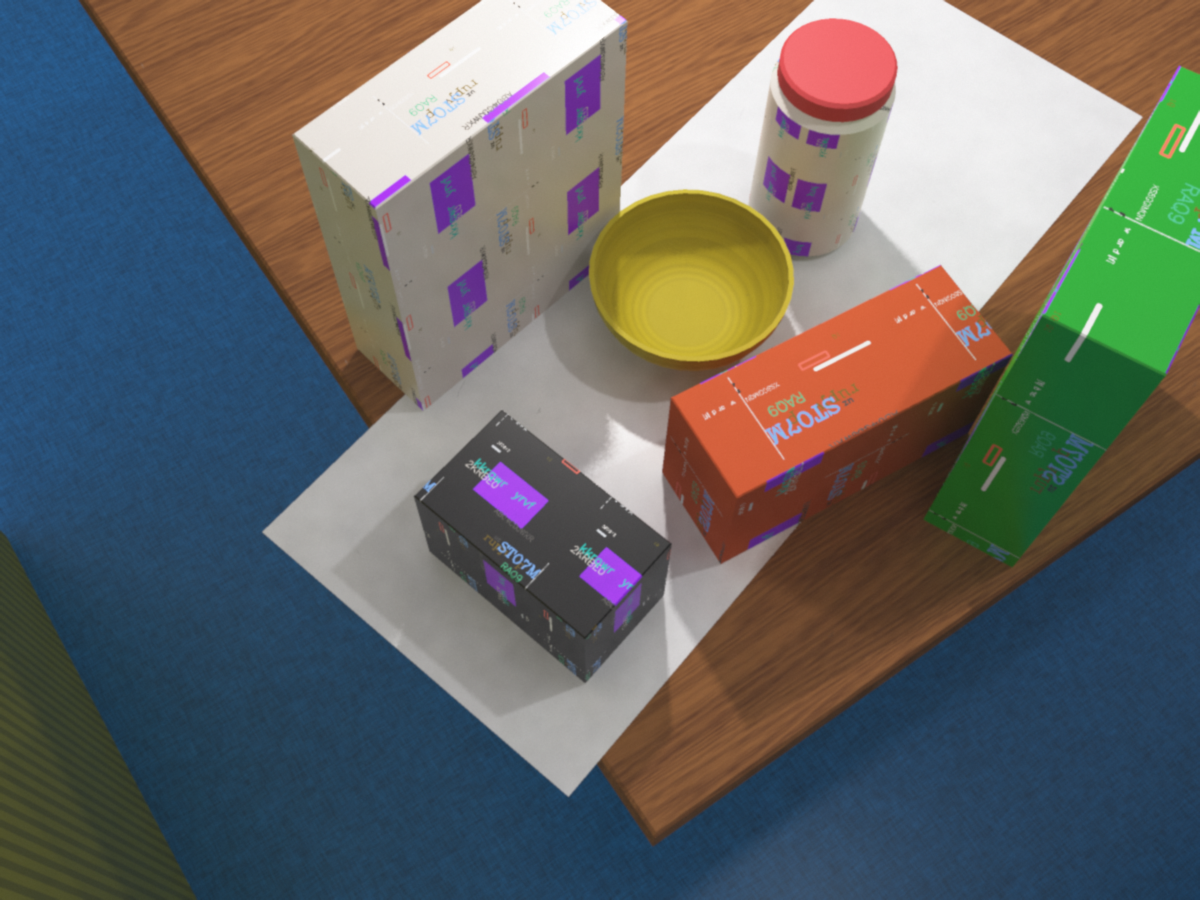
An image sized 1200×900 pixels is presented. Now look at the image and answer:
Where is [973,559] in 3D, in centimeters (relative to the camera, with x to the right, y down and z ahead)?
(21.3, 6.2, 75.4)

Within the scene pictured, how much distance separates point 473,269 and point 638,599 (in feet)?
0.655

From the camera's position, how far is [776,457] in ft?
2.224

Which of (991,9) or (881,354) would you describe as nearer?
(881,354)

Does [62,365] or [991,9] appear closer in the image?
[991,9]

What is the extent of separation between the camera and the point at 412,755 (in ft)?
5.312

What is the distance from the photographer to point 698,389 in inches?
27.36

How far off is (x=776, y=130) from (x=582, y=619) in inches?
12.02

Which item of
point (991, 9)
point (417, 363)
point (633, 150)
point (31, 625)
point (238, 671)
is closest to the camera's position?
point (417, 363)

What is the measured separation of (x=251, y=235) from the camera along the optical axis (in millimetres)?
848

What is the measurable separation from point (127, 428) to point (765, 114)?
1.293m

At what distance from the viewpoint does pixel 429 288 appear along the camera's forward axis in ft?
2.292

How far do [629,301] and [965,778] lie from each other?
1027 millimetres

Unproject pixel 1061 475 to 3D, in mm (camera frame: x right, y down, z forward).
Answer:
(227, 13, 652)

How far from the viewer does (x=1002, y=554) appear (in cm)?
74.6

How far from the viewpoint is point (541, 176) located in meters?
0.707

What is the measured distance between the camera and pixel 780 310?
0.774 meters
